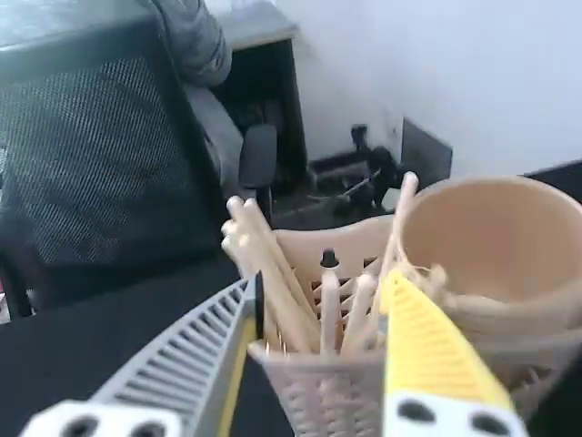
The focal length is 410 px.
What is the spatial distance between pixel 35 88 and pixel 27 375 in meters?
0.31

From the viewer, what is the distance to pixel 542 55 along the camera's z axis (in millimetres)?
716

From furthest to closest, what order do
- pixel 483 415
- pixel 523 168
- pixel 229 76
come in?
1. pixel 229 76
2. pixel 523 168
3. pixel 483 415

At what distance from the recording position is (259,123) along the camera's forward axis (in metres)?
1.50

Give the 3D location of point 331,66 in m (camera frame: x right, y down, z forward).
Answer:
(0.170, -0.495, 1.395)

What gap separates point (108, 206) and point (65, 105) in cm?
15.4

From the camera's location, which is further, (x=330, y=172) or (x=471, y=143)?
(x=330, y=172)

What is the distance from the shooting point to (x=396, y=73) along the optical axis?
121.1 centimetres

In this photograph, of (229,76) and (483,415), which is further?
(229,76)

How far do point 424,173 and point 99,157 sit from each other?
3.174 ft

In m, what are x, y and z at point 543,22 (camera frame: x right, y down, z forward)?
(0.442, -0.322, 0.693)

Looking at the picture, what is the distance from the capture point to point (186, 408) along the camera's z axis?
0.257ft

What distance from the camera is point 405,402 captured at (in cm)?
7.6

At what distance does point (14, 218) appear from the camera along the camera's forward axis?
22.83 inches

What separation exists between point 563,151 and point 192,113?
0.65m

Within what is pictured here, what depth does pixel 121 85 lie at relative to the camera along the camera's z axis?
1.584 ft

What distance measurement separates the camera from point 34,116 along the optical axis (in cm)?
49.0

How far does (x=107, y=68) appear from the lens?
0.47 meters

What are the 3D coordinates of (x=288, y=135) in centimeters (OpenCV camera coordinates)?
(2.9, -29.3, 153.7)

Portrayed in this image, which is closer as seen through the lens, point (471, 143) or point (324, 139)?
point (471, 143)

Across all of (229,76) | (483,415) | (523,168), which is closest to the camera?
(483,415)

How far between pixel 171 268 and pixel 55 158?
248 millimetres

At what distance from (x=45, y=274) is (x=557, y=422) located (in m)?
0.67
